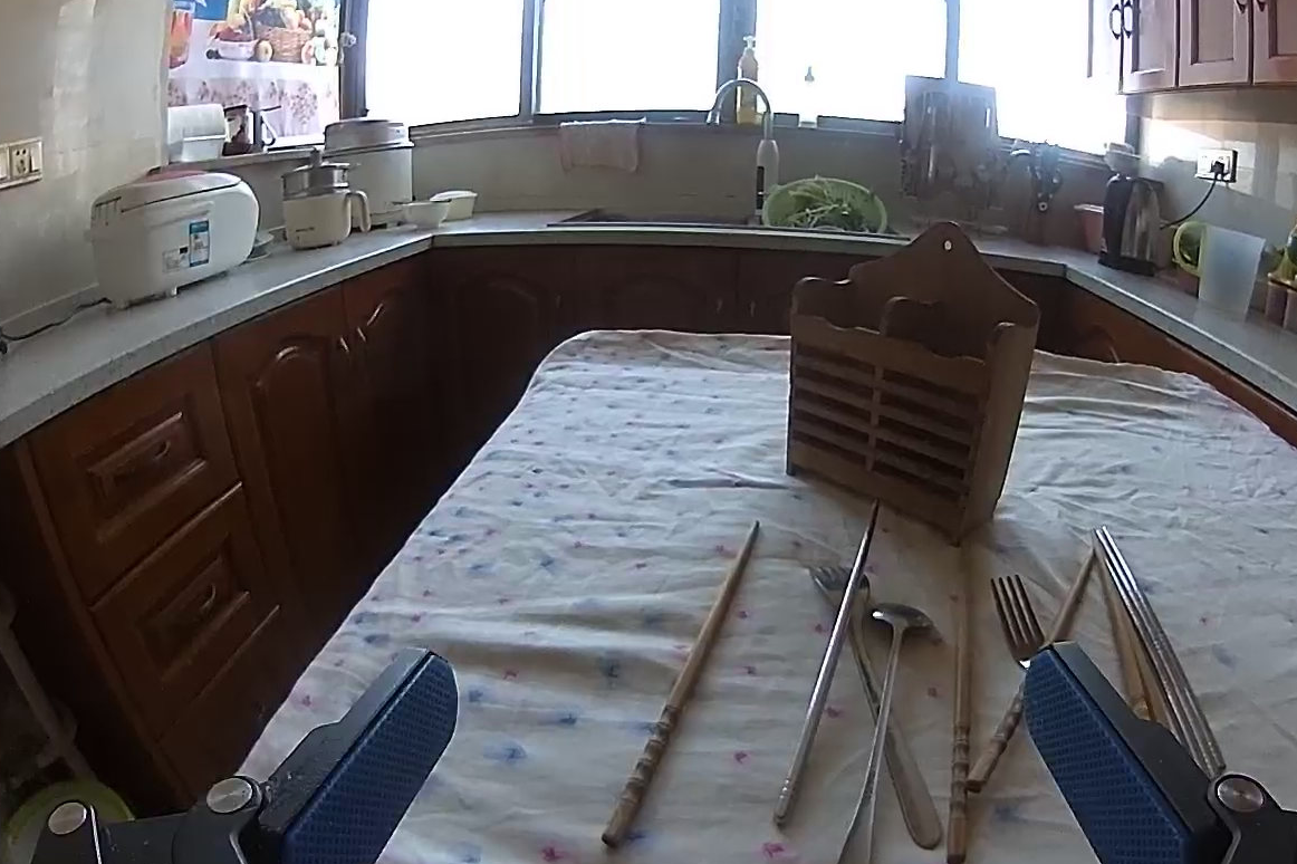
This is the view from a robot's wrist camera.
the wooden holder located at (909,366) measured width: 15.4 centimeters
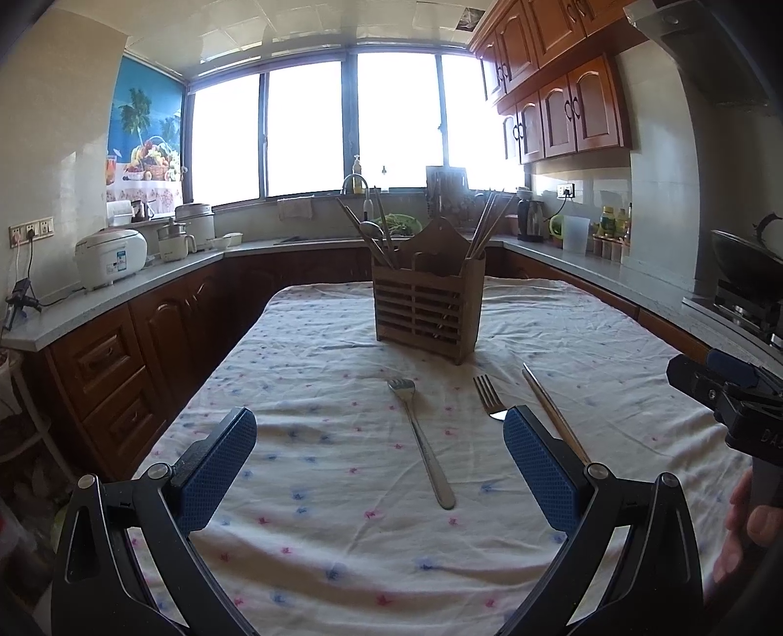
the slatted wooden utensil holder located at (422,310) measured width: 15.6 centimeters
